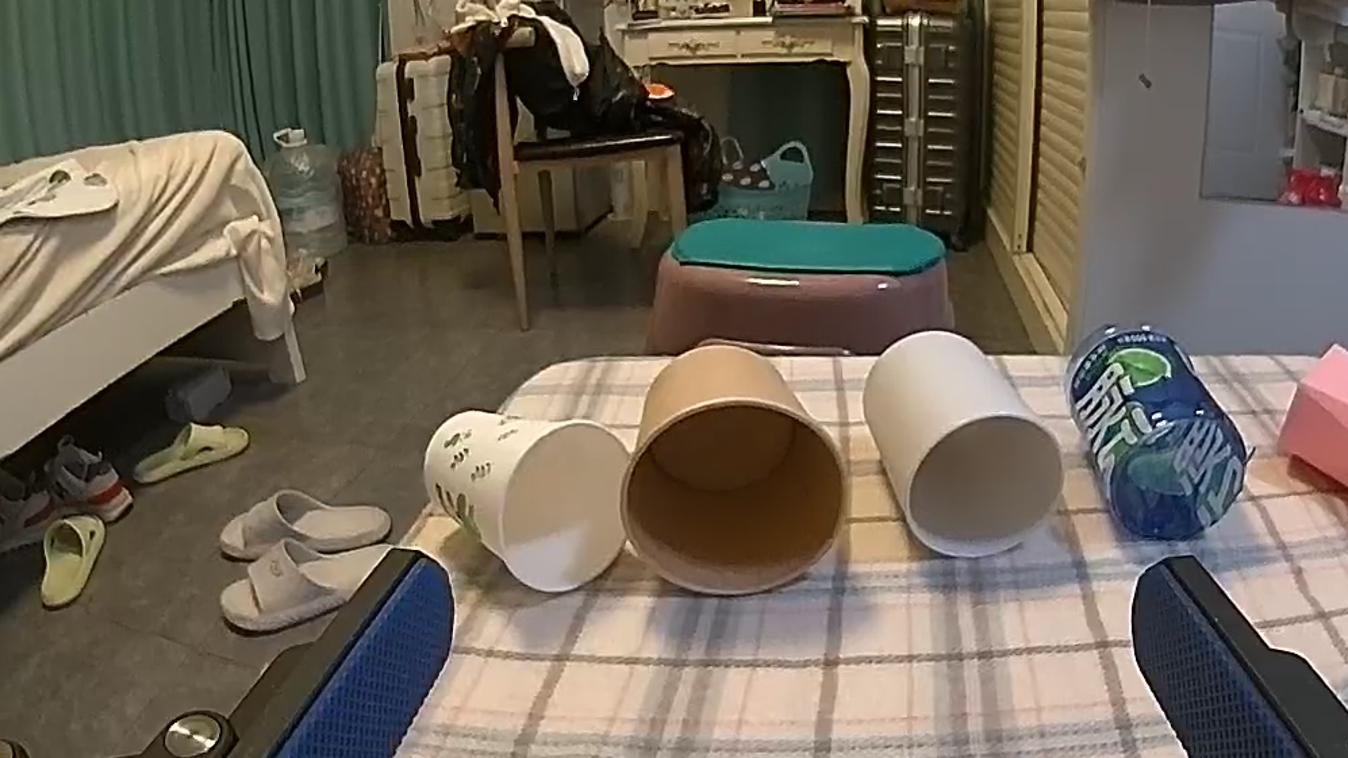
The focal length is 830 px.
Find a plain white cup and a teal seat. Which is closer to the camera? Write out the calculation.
Plain white cup: pixel (967, 457), depth ≈ 34.0 cm
Teal seat: pixel (876, 249), depth ≈ 93.7 cm
Compare the depths: 34.0 < 93.7
Closer to the camera: plain white cup
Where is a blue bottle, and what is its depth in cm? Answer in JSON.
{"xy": [1170, 457], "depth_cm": 33.1}
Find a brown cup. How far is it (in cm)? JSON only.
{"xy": [734, 481], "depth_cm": 40.1}
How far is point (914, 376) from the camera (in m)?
0.379
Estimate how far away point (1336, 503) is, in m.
0.356
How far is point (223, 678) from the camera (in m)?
0.850
